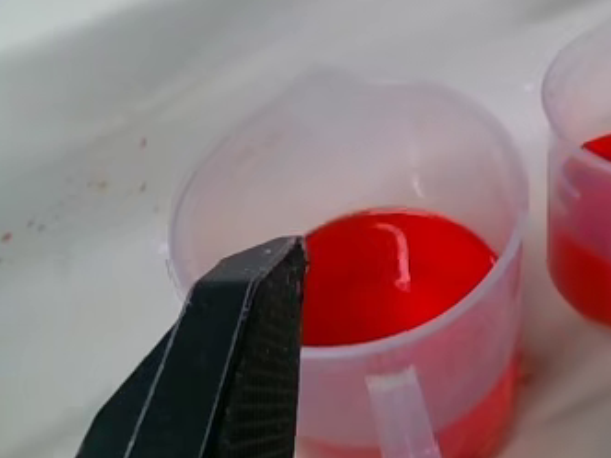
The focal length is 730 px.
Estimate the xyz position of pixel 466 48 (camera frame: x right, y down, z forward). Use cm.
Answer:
(8.5, -9.5, 37.6)

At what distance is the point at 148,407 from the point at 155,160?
1.018ft

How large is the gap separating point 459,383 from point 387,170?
0.280ft

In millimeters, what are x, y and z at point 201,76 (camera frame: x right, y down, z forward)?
(-55, -82, 402)

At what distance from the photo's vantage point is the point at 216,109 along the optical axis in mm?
381

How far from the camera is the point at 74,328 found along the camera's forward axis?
31.2 centimetres

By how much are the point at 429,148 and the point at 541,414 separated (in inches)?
3.89

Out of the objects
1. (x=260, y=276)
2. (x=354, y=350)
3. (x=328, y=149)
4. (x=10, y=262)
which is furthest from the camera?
(x=10, y=262)

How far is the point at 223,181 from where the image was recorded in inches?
8.25

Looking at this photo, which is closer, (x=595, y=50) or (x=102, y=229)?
(x=595, y=50)

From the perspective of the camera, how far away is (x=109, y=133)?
386 millimetres

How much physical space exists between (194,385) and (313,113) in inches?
6.38

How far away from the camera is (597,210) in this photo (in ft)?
0.74

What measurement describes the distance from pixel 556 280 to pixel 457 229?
5.9cm

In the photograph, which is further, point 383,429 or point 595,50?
point 595,50

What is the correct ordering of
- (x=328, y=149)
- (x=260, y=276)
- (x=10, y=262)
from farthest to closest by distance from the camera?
(x=10, y=262)
(x=328, y=149)
(x=260, y=276)

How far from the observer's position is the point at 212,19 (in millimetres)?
435

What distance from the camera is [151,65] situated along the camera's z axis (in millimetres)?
417

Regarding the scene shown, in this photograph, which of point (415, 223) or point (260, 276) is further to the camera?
point (415, 223)

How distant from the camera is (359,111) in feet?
0.73

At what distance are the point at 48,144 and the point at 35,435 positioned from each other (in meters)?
0.16

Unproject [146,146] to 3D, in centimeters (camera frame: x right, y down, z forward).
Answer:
(-7.8, -4.1, 37.4)

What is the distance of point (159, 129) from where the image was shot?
14.96 inches
